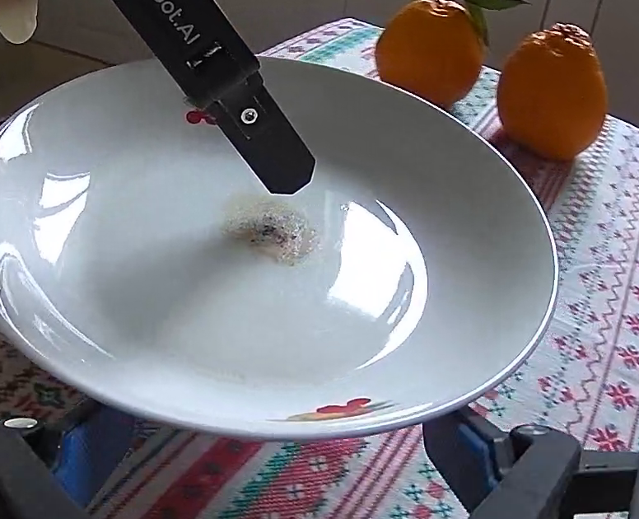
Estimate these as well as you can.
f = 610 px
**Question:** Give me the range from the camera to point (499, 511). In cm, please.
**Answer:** around 7.1 centimeters

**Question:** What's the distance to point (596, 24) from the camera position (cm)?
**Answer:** around 89.6 centimeters

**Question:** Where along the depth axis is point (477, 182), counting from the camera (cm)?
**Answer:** around 19.2 centimeters

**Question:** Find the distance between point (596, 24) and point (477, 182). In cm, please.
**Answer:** around 89.6 centimeters

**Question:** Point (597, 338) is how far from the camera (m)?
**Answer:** around 0.278 meters

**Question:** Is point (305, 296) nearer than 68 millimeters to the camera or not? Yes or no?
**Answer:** no

